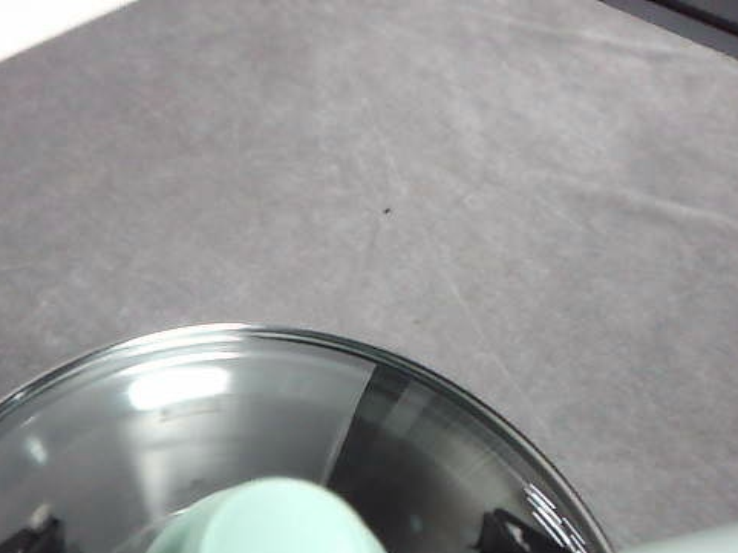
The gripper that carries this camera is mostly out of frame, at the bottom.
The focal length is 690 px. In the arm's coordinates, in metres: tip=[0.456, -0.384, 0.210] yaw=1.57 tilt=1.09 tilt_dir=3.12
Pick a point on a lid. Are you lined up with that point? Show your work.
Lid: at (156, 422)
Spot straight below the gripper: (280, 535)
Gap right in the picture: about -0.031 m
Gap up in the picture: about 0.050 m
Picture right, in the arm's axes = (cos(yaw), sin(yaw)) = (cos(1.57), sin(1.57)) = (0.001, 1.000)
Picture up, in the arm's axes = (-sin(yaw), cos(yaw)) = (-1.000, 0.001)
Move = gap right * picture right + gap up * picture up = -0.031 * (0.001, 1.000) + 0.050 * (-1.000, 0.001) = (-0.050, -0.031) m
Target = tip + move = (0.456, -0.384) + (-0.050, -0.031) = (0.406, -0.415) m
Distance to move = sqrt((-0.050)^2 + (-0.031)^2) = 0.059 m
Lined up (within 0.02 m)? 0.059 >= 0.02, so no
